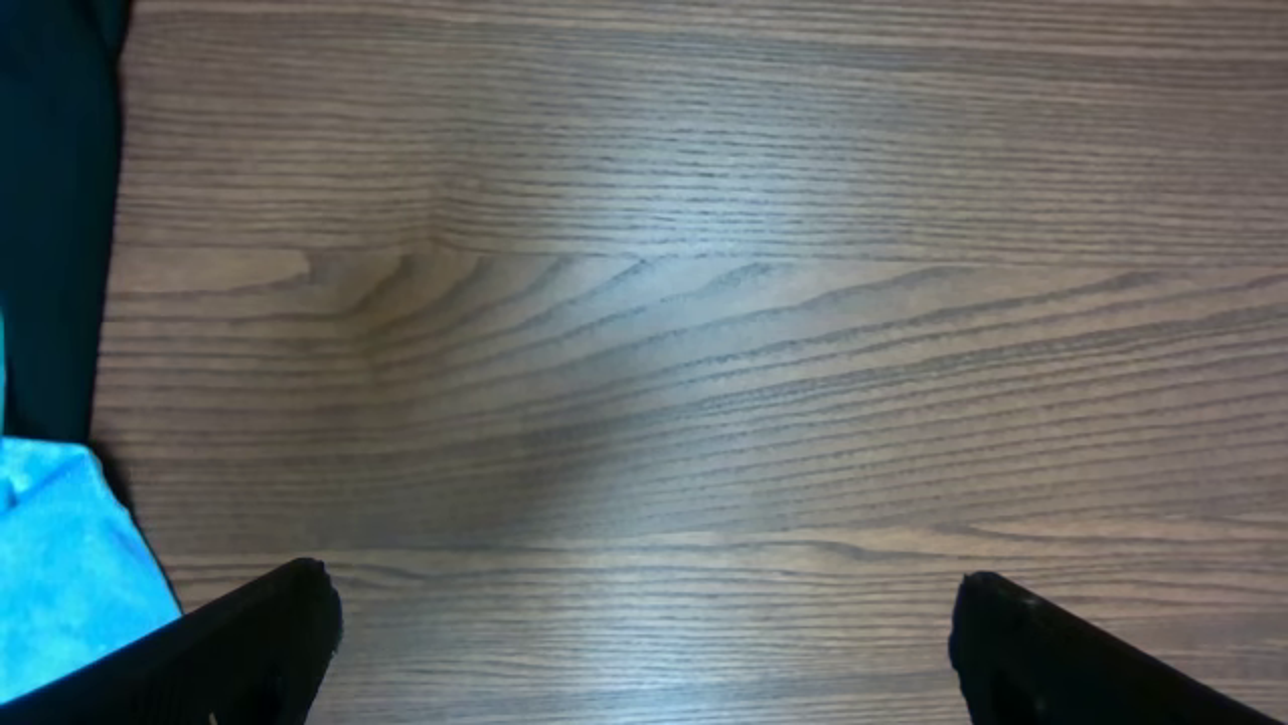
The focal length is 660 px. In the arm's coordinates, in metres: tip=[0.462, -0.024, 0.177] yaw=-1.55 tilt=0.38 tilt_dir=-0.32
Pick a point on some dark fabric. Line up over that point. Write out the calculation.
Dark fabric: pixel (61, 33)
Where the gripper would land: (585, 400)
Offset right in the picture ≈ -0.178 m
Offset up in the picture ≈ 0.129 m
Picture right, in the arm's axes = (cos(yaw), sin(yaw)) = (cos(-1.55), sin(-1.55)) = (0.021, -1.000)
Picture up, in the arm's axes = (-sin(yaw), cos(yaw)) = (1.000, 0.021)
Move = offset right * picture right + offset up * picture up = -0.178 * (0.021, -1.000) + 0.129 * (1.000, 0.021) = (0.125, 0.181) m
Target = tip + move = (0.462, -0.024) + (0.125, 0.181) = (0.587, 0.157) m
Length of the move = sqrt(0.125^2 + 0.181^2) = 0.220 m
Lined up already (within 0.02 m)? 0.220 >= 0.02, so no
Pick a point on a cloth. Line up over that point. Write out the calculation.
Cloth: pixel (87, 597)
Where the gripper would land: (585, 400)
Offset right in the picture ≈ -0.193 m
Offset up in the picture ≈ -0.076 m
Picture right, in the arm's axes = (cos(yaw), sin(yaw)) = (cos(-1.55), sin(-1.55)) = (0.021, -1.000)
Picture up, in the arm's axes = (-sin(yaw), cos(yaw)) = (1.000, 0.021)
Move = offset right * picture right + offset up * picture up = -0.193 * (0.021, -1.000) + (-0.076) * (1.000, 0.021) = (-0.080, 0.191) m
Target = tip + move = (0.462, -0.024) + (-0.080, 0.191) = (0.382, 0.167) m
Length of the move = sqrt((-0.080)^2 + 0.191^2) = 0.207 m
Lined up already (within 0.02 m)? 0.207 >= 0.02, so no
